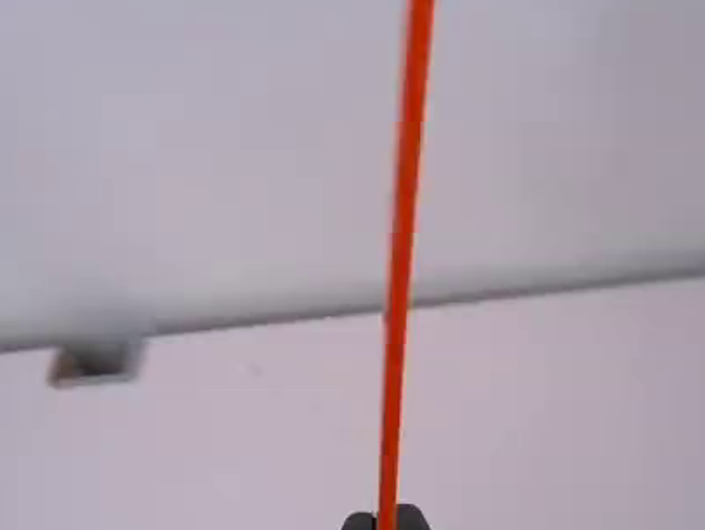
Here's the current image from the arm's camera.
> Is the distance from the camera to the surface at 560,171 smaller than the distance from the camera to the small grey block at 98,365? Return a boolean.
True
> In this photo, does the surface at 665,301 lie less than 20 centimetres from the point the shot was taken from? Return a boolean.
False
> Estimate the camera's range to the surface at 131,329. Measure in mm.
~470 millimetres.
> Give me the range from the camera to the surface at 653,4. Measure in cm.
~27.1 centimetres.
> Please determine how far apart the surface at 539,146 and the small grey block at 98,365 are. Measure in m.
~0.315 metres.
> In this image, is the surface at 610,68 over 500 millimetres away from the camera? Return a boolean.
False
